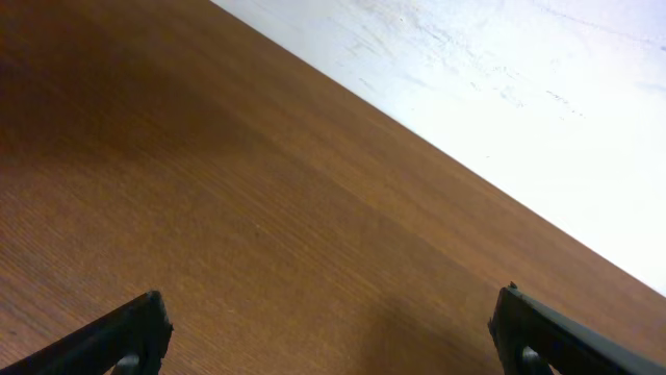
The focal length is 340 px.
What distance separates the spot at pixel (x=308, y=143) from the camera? approx. 0.419 m
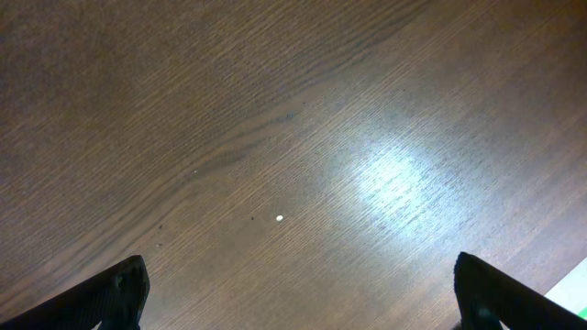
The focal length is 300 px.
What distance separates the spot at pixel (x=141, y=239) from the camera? approx. 0.219 m
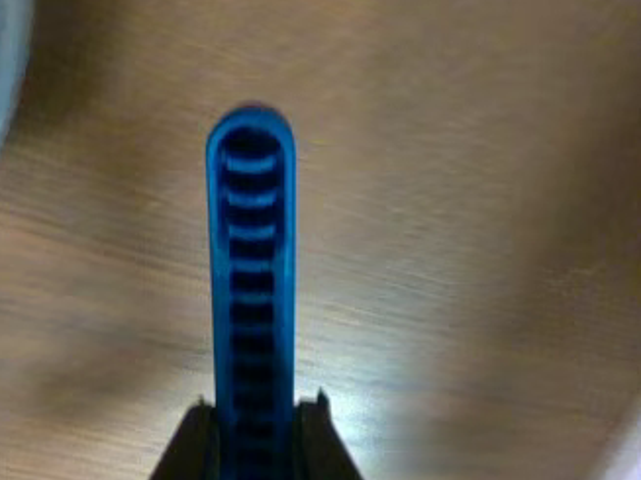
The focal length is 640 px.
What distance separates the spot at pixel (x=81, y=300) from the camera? approx. 0.122 m
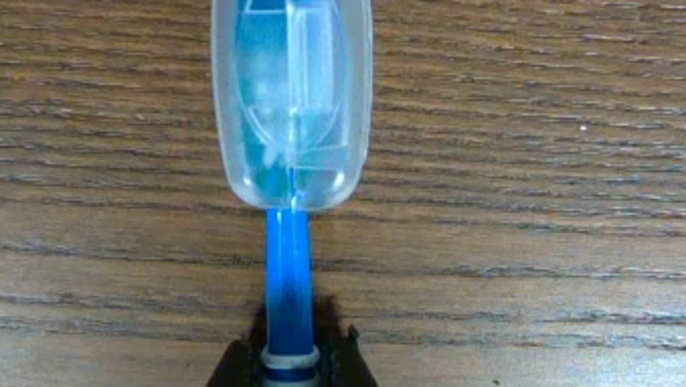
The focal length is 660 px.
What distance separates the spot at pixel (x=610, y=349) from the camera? approx. 0.103 m
